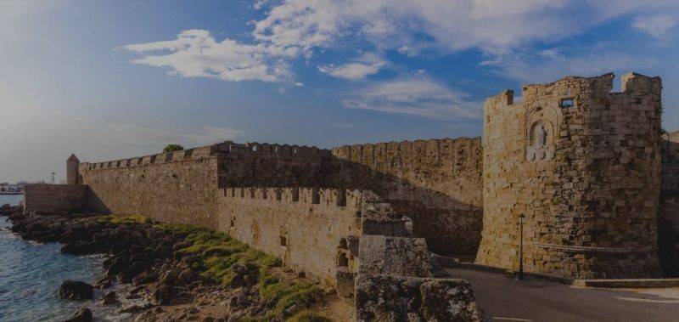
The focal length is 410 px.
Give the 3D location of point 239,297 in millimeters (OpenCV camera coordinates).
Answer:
(-3481, 4769, 14242)

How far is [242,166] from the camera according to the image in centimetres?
2527

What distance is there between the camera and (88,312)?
1517cm

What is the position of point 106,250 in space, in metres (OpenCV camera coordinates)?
(-15.72, 6.01, 27.53)

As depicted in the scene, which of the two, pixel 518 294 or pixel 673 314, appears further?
pixel 518 294

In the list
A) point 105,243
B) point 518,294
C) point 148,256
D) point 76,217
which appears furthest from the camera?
point 76,217

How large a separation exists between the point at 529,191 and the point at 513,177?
792mm

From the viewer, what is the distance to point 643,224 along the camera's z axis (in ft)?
43.6

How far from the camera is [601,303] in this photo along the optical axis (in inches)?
386

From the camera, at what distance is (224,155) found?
24.7 m

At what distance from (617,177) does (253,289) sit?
507 inches

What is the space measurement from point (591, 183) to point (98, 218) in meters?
38.4

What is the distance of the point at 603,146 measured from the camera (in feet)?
43.1

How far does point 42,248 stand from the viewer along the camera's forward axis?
30.3 metres

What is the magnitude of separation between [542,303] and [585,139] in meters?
6.17

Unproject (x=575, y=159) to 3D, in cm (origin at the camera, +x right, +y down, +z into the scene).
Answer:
(773, -6, 1334)

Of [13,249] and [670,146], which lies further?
[13,249]

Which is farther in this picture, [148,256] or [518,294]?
[148,256]

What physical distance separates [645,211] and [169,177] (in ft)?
91.3

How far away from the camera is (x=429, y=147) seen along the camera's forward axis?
69.9 feet

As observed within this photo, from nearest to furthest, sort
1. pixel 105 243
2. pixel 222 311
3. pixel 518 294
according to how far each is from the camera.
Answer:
1. pixel 518 294
2. pixel 222 311
3. pixel 105 243

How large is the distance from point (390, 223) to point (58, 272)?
22.6m

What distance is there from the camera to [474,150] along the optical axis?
19.4 metres
